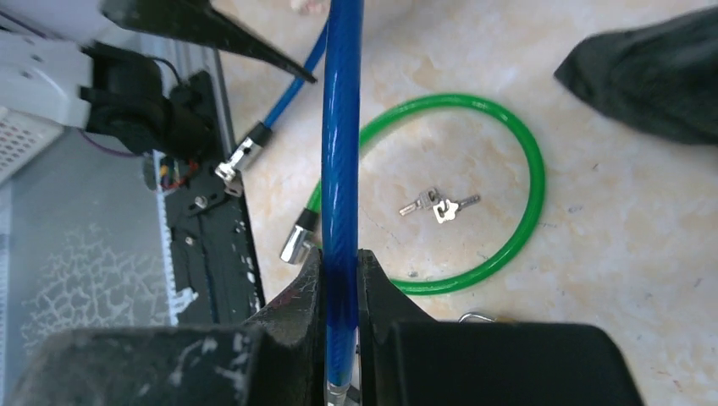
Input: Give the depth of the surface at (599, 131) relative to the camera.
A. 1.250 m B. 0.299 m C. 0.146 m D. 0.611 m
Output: B.
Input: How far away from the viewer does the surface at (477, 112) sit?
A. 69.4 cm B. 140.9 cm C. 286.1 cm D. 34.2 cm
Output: D.
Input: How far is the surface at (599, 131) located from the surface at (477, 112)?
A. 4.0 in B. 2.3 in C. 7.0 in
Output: A.
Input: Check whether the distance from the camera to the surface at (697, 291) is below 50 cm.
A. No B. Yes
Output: B.
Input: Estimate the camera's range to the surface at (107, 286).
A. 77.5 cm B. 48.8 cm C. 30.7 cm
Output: B.
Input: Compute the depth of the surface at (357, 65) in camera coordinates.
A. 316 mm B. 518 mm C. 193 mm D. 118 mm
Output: D.
